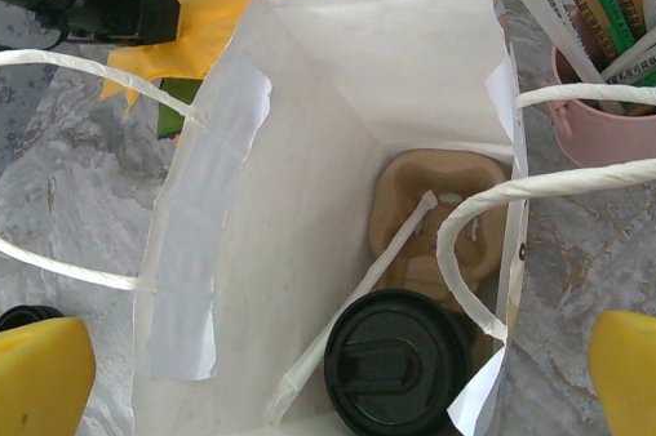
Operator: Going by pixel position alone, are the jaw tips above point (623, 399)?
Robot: yes
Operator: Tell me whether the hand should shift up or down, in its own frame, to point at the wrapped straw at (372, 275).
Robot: down
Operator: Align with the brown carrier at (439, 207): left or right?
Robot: right
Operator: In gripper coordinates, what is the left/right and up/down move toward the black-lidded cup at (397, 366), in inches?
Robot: right 1.4 inches; down 6.5 inches
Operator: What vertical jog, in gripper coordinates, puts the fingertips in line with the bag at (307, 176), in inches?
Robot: down 3.3 inches
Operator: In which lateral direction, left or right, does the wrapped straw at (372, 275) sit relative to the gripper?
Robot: right
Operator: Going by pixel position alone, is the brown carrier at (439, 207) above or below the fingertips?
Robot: above
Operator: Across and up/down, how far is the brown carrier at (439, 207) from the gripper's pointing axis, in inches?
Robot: right 3.5 inches; down 6.3 inches
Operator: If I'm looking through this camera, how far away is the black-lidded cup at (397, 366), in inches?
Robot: 11.3 inches
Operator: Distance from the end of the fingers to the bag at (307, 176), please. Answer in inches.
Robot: 9.3 inches
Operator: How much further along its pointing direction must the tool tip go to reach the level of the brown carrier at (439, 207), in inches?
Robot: 11.9 inches
